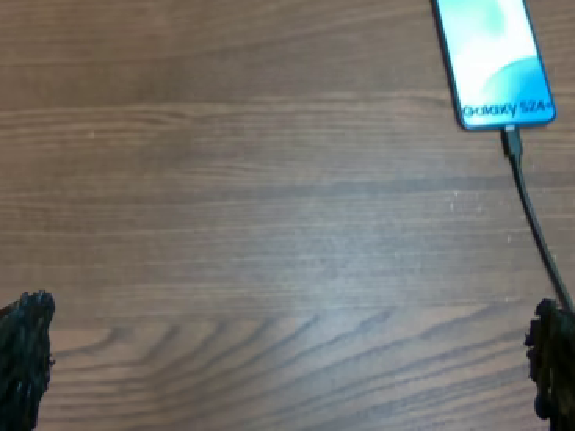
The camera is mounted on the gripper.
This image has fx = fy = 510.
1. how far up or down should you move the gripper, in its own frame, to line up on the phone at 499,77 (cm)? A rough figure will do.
5 centimetres down
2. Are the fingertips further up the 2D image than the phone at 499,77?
no
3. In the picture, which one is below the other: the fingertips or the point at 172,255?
the fingertips
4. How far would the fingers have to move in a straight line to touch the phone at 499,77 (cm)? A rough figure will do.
36 centimetres
